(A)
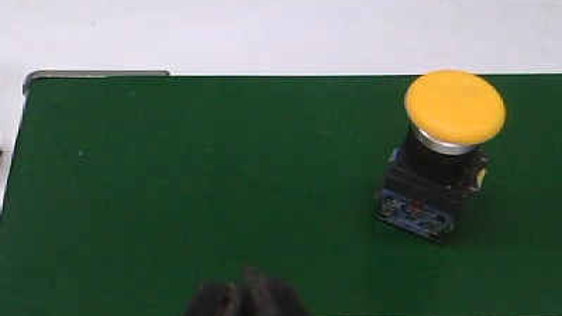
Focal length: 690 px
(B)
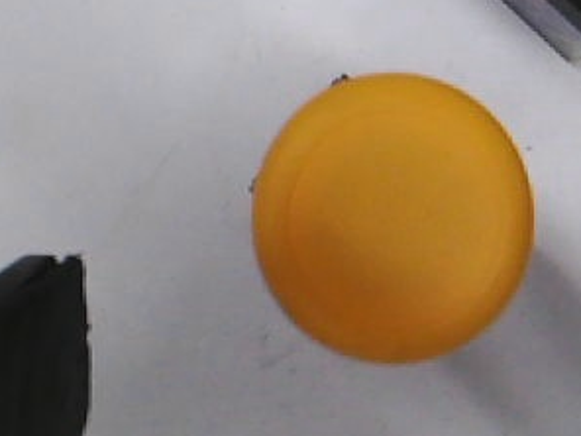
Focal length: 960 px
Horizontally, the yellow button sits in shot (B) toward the right.
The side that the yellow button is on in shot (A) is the right.
